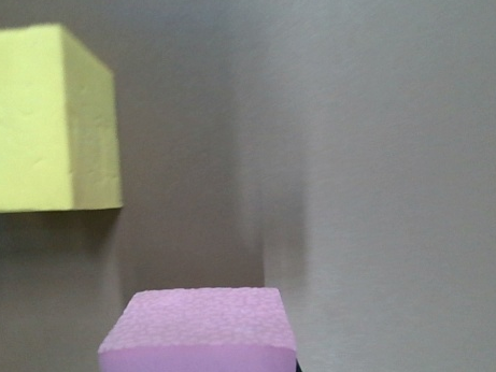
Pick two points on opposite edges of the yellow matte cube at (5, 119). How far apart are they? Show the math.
Real size ≈ 6.1 cm
Endpoints: (1, 30), (11, 211)
Size in pixels = √((11 - 1)² + (211 - 30)²) = 181 px
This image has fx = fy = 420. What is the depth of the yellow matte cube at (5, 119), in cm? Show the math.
Depth = focal length · real size / size in pixels = 420 · 6.1 / 181 = 14.2 cm
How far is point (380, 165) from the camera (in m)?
0.197
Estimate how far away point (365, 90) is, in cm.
19.6
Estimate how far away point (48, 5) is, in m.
0.198
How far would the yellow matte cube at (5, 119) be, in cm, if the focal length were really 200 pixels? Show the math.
Depth = focal length · real size / size in pixels = 200 · 6.1 / 181 = 6.7 cm
